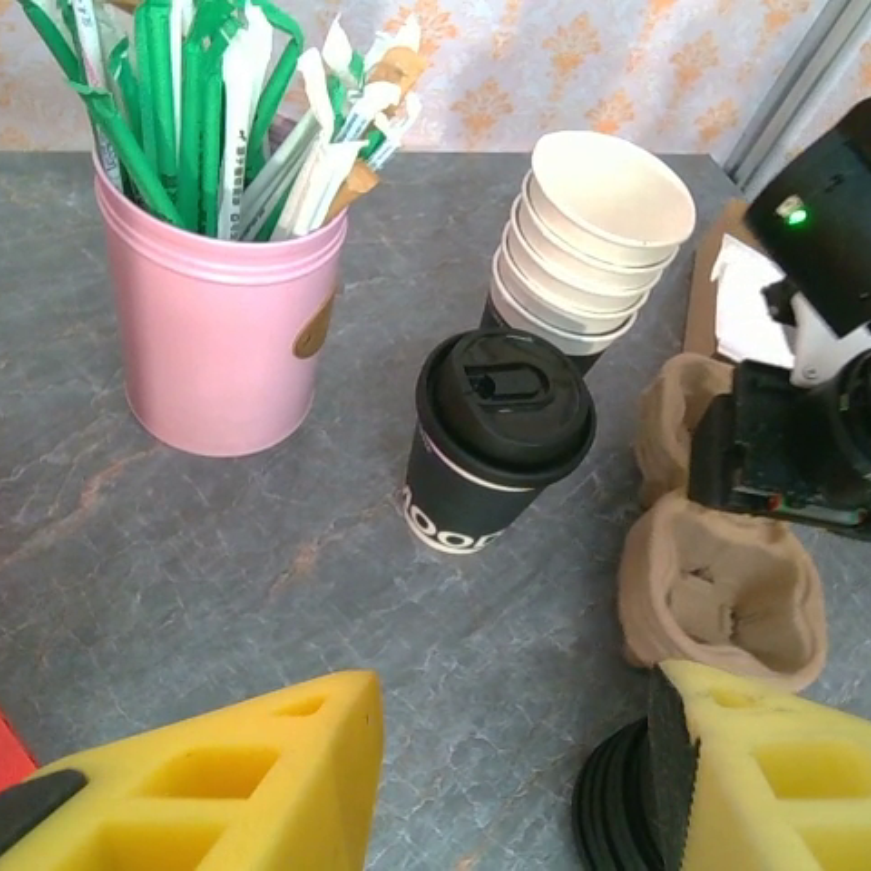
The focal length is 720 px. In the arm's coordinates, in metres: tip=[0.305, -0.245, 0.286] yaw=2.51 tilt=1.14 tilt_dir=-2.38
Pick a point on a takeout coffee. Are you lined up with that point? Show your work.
Takeout coffee: at (496, 436)
Where the gripper would land if it went straight down: below the picture
Gap right in the picture ≈ 0.047 m
Gap up in the picture ≈ 0.162 m
Picture right, in the arm's axes = (cos(yaw), sin(yaw)) = (cos(2.51), sin(2.51)) = (-0.807, 0.590)
Picture up, in the arm's axes = (-sin(yaw), cos(yaw)) = (-0.590, -0.807)
Move = gap right × picture right + gap up × picture up = 0.047 × (-0.807, 0.590) + 0.162 × (-0.590, -0.807) = (-0.134, -0.103) m
Goal = tip + move = (0.305, -0.245) + (-0.134, -0.103) = (0.171, -0.348) m
Distance to move = √((-0.134)² + (-0.103)²) = 0.169 m
Lined up (within 0.02 m)? 0.169 ≥ 0.02, so no
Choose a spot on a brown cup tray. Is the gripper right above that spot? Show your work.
Brown cup tray: at (724, 585)
Where the gripper would land if it went straight down: below the picture
Gap right in the picture ≈ 0.218 m
Gap up in the picture ≈ 0.157 m
Picture right, in the arm's axes = (cos(yaw), sin(yaw)) = (cos(2.51), sin(2.51)) = (-0.807, 0.590)
Picture up, in the arm's axes = (-sin(yaw), cos(yaw)) = (-0.590, -0.807)
Move = gap right × picture right + gap up × picture up = 0.218 × (-0.807, 0.590) + 0.157 × (-0.590, -0.807) = (-0.269, 0.002) m
Goal = tip + move = (0.305, -0.245) + (-0.269, 0.002) = (0.036, -0.243) m
Distance to move = √((-0.269)² + 0.002²) = 0.269 m
Lined up (within 0.02 m)? 0.269 ≥ 0.02, so no
